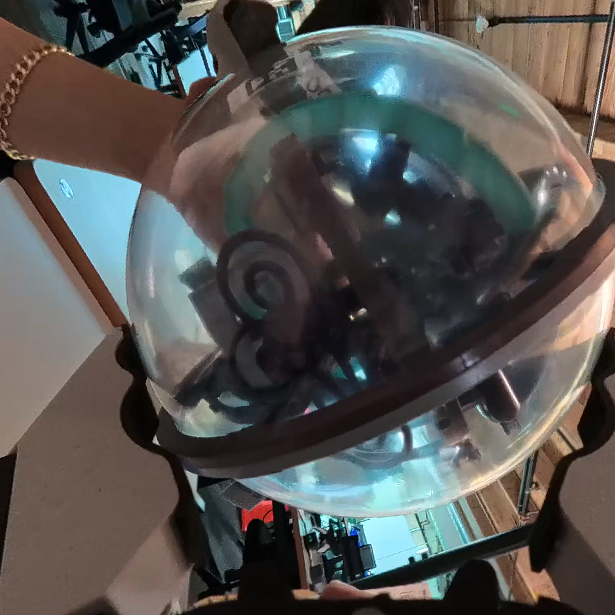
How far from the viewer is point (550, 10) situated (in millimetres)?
3124

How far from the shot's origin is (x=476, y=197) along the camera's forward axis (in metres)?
0.089

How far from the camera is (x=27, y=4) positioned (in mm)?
2949

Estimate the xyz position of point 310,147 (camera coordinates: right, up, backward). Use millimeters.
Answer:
(2, 35, -99)

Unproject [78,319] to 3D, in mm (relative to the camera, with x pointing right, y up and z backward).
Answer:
(-389, -30, -807)

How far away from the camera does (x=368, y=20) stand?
238 millimetres

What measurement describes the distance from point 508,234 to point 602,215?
22 mm

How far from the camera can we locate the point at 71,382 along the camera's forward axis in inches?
4.02

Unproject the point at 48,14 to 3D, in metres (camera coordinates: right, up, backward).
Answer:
(-1.611, 1.858, -3.184)

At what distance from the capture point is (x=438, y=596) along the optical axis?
14.404ft

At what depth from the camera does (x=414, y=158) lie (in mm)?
94

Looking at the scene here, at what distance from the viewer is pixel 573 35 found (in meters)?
2.932

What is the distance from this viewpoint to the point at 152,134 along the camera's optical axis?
29.5 cm

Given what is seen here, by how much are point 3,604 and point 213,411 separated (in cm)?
4.7
